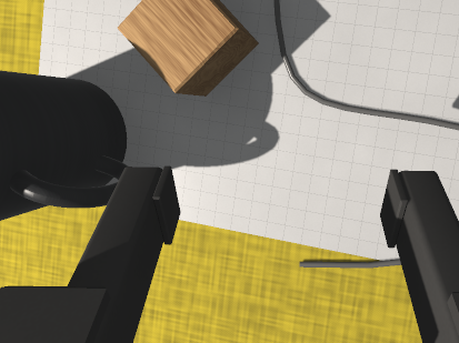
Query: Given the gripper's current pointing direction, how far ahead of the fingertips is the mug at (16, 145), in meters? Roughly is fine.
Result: 0.05m from the fingertips.
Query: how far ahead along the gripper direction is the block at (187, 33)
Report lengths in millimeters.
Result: It's 106mm.
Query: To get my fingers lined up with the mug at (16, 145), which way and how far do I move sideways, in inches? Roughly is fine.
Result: From here, 5in left.
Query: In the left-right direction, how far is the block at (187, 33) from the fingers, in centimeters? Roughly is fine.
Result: Something like 5cm left.
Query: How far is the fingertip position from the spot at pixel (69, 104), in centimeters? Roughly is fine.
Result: 16cm away.
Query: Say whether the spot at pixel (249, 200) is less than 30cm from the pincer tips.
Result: Yep.
